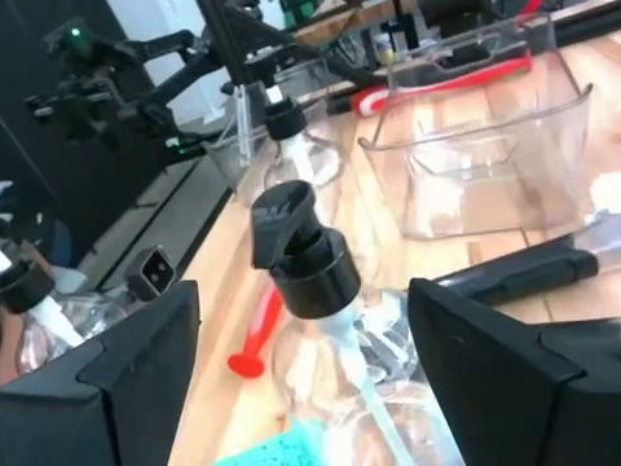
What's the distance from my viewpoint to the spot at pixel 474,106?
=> Roughly 57.4 centimeters
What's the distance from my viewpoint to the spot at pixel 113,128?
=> Roughly 77.5 centimeters
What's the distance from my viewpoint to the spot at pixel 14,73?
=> Roughly 234.2 centimeters
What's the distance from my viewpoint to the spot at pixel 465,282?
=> Roughly 31.0 centimeters
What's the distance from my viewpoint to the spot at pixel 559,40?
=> Roughly 63.1 centimeters
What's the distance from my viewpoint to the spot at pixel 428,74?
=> Roughly 65.4 centimeters
